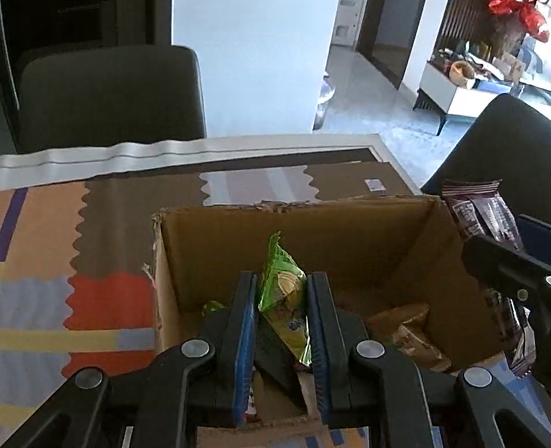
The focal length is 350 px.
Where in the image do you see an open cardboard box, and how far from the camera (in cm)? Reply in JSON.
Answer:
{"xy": [401, 239], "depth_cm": 30.8}

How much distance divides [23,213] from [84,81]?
286 mm

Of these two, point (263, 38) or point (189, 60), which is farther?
point (263, 38)

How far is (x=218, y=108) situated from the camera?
52.41 inches

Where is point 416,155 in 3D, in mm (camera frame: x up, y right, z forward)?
(400, 855, 1984)

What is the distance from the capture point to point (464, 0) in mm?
1792

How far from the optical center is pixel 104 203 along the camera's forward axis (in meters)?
0.434

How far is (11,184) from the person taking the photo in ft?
1.413

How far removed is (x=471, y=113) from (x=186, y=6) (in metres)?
1.928

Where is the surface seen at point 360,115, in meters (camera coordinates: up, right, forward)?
(0.714, 0.568, 2.222)

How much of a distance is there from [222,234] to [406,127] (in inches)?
89.03

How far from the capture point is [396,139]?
6.814ft

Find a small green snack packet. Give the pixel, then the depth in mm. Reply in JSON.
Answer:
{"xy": [283, 296], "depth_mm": 111}

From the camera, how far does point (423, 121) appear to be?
91.22 inches

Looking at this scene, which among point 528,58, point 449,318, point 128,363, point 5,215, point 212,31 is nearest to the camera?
point 449,318

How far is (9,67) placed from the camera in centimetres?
104.1

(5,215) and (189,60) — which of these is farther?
(189,60)

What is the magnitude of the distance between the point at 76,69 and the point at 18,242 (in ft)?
1.147

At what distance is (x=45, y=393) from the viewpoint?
0.256 metres
